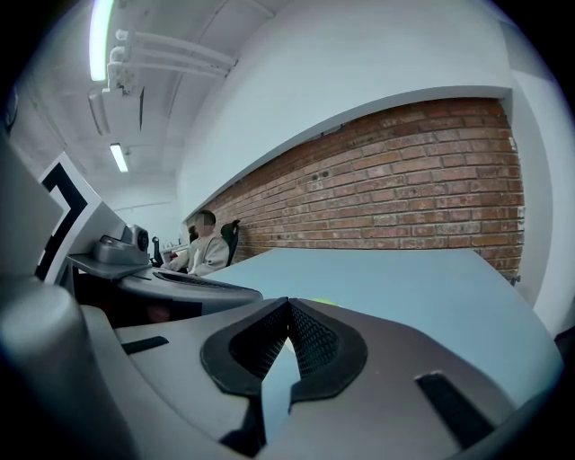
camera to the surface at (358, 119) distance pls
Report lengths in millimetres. ~531 mm.
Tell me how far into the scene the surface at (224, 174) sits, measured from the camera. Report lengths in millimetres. ~1198 mm.
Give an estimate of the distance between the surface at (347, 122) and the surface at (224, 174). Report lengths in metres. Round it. ~1.13 m.
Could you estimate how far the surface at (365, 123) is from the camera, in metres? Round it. ~0.52 m.
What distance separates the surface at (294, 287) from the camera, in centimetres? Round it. ~45 cm.
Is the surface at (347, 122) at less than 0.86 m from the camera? Yes.
